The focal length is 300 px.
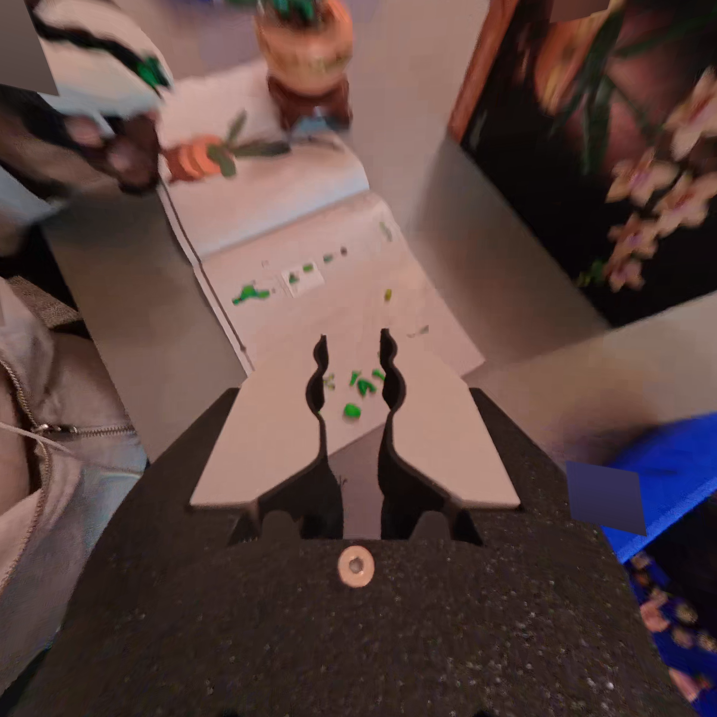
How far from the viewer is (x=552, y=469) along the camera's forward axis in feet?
0.228

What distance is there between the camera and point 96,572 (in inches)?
2.04

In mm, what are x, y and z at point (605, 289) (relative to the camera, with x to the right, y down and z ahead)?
(209, -58, 254)

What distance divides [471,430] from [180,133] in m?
0.377

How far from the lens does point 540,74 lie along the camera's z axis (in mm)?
217

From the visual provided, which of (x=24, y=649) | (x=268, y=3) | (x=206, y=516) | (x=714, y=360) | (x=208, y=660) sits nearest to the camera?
(x=208, y=660)

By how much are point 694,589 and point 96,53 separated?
0.453 meters

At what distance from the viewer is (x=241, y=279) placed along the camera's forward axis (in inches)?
10.00

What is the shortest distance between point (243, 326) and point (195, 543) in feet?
0.683

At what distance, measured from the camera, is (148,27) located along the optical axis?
326 mm

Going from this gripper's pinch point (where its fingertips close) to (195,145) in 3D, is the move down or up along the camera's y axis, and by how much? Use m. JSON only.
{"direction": "up", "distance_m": 0.194}

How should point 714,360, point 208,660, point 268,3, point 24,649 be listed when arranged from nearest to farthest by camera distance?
point 208,660, point 24,649, point 268,3, point 714,360

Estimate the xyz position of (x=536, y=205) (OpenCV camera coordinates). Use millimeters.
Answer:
(160, -137, 269)

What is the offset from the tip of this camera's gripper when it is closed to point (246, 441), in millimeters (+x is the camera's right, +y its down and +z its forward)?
(-27, 31, -68)

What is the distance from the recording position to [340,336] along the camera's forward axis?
0.249m

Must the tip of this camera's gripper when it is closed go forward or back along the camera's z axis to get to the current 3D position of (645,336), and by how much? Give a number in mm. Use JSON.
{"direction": "forward", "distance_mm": 125}

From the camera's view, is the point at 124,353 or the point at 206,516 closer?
the point at 206,516

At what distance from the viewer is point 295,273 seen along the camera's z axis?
0.853 feet

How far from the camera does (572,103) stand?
0.209m

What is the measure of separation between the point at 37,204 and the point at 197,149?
0.137m

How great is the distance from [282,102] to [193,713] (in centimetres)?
37.5

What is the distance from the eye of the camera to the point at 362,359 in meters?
0.245

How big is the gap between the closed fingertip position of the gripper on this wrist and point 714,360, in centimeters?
34.0

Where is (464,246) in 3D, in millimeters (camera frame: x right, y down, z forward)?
(99, -105, 281)

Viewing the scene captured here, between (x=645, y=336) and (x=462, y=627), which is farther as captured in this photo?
(x=645, y=336)

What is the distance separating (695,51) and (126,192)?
0.377m

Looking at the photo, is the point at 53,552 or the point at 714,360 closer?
the point at 53,552
